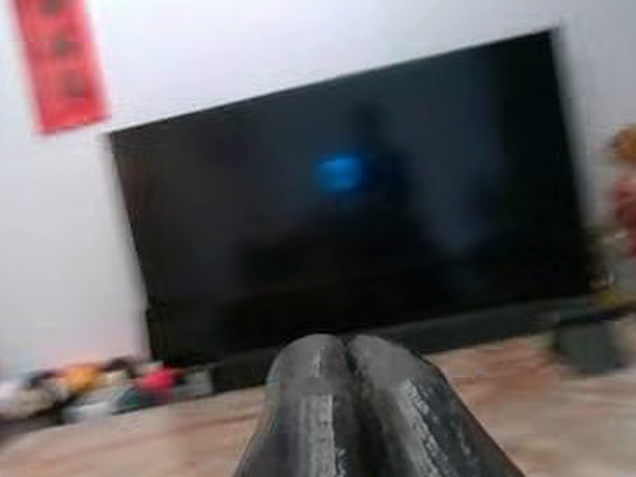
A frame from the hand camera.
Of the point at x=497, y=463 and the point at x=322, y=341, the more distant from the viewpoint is the point at x=322, y=341.
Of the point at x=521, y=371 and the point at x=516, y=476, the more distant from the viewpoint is the point at x=521, y=371.
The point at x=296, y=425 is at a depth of 7.1 centimeters.
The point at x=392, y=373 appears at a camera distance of 8.1 centimeters.
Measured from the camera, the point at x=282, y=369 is 8.7 centimeters away.
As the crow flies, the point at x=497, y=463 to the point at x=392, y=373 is 1.6 centimeters.
